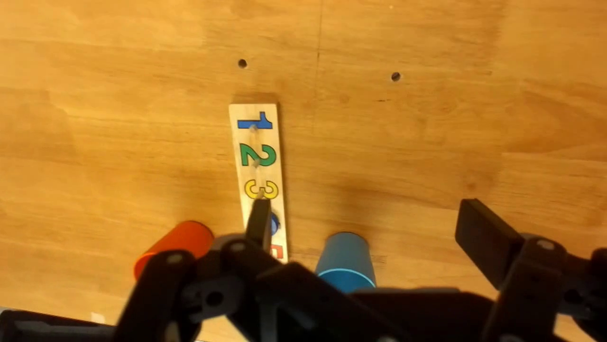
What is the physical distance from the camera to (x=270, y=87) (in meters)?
0.377

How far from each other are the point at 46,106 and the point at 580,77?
1.920 ft

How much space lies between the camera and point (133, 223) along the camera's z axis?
0.483 m

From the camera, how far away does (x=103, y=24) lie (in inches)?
14.98

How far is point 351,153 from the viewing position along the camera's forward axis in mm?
390

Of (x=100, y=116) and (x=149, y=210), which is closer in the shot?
(x=100, y=116)

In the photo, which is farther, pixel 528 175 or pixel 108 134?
pixel 108 134

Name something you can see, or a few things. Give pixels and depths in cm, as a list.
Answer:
- blue plastic cup (346,258): 37.3 cm
- orange-red plastic cup (184,240): 41.9 cm
- wooden number pegboard (268,172): 40.8 cm

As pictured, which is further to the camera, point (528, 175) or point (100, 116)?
point (100, 116)

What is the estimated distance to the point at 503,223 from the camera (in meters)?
0.134

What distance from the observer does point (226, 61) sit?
1.226 feet

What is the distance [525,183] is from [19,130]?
612 mm

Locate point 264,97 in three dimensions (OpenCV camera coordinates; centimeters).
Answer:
(-4.3, -8.2, 38.1)

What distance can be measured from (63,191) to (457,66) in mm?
516

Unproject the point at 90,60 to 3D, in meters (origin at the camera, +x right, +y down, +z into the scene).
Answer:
(-0.244, -0.129, 0.399)

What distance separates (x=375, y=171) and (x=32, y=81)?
426 mm

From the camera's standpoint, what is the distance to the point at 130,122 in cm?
42.0

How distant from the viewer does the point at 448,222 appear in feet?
1.326
